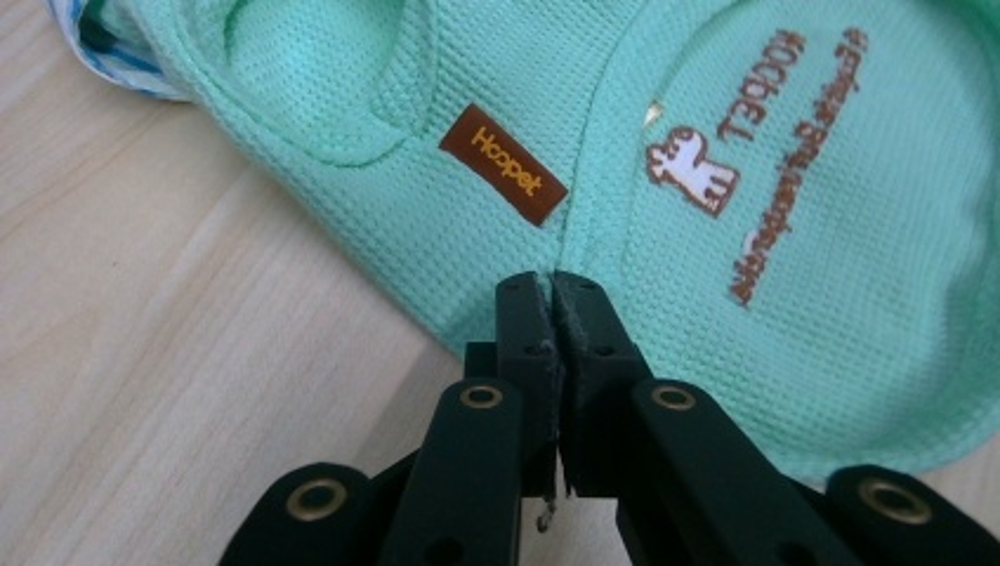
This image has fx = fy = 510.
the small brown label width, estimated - 1 cm.
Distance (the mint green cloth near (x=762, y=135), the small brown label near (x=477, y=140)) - 7 cm.
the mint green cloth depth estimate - 12 cm.
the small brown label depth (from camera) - 11 cm.
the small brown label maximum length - 3 cm.
